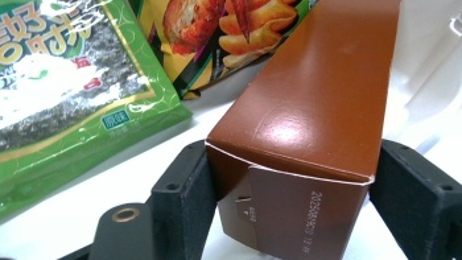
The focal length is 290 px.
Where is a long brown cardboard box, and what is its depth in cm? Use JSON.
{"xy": [306, 137], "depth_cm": 8.2}
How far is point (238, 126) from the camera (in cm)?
8.6
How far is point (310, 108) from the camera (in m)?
0.090
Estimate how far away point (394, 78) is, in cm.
22.5
